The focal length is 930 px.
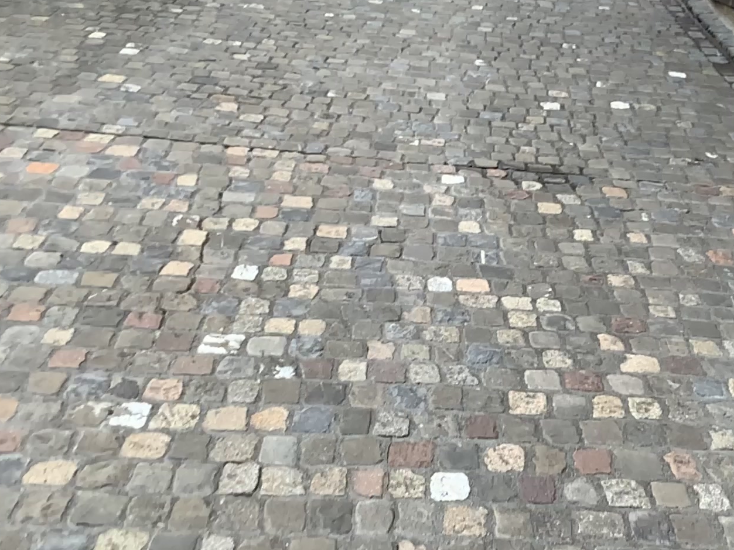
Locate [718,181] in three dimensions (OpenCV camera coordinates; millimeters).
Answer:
(1404, -372, 3637)

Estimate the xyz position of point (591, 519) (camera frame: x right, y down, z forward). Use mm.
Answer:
(484, 529, 1985)

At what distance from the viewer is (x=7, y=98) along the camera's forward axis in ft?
13.4

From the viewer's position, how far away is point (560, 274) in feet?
9.60

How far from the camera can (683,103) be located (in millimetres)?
4495

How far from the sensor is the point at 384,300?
2.76 meters

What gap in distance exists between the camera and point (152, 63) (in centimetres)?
458

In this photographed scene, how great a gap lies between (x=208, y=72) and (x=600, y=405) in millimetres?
2827

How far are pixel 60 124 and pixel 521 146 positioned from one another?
72.9 inches

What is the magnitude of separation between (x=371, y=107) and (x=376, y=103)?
56 mm

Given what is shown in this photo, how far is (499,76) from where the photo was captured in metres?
4.57

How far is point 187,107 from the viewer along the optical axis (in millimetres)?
4025

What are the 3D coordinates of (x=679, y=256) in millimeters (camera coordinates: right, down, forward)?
(1044, -62, 3055)

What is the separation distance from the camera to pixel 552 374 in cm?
245

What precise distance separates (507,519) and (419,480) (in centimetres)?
22

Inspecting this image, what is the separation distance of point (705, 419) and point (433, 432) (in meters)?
0.70

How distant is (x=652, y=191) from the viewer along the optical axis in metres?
3.52
